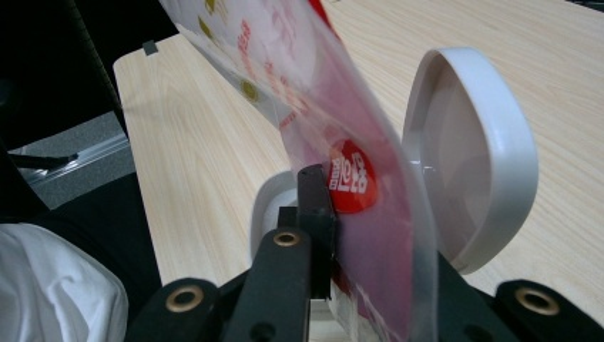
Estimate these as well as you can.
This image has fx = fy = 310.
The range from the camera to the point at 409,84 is 36 cm.
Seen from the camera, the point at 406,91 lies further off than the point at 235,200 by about 5 cm.
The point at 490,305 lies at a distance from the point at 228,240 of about 24 cm.
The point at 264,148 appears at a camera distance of 34 cm.
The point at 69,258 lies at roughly 33 cm from the camera.
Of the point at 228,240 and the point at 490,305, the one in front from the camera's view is the point at 490,305.
